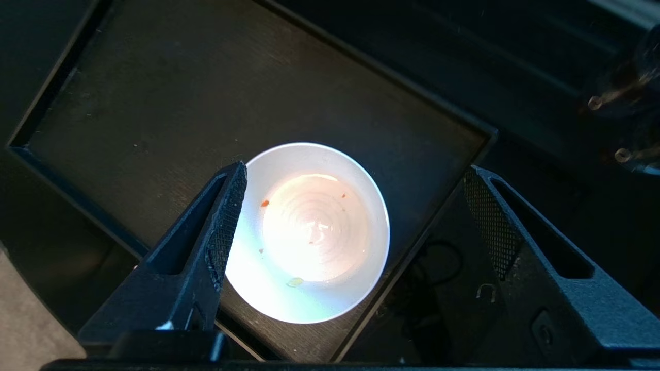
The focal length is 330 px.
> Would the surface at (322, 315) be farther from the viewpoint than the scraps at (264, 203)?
no
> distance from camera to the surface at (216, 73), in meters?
0.298 meters
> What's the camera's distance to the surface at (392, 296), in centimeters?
25.7 centimeters
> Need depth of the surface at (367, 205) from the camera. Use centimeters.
24.4 centimeters
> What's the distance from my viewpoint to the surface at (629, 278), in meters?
0.232 meters
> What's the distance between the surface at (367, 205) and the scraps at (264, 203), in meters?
0.084 meters
